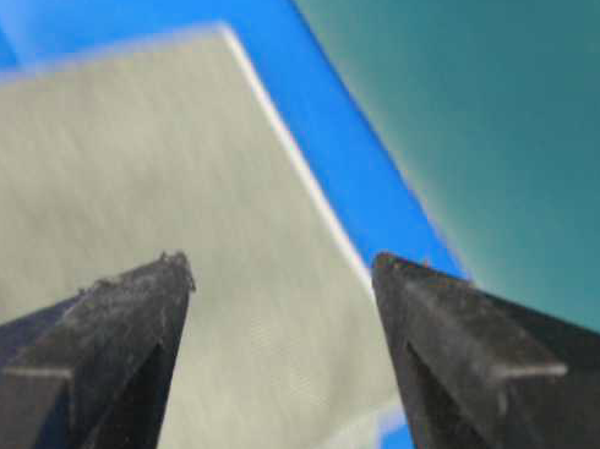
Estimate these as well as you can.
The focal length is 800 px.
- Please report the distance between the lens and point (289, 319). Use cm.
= 35
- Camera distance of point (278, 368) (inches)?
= 13
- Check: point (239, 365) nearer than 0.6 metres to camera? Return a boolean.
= True
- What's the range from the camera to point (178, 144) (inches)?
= 15
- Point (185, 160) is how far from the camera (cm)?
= 37
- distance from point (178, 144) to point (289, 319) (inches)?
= 4
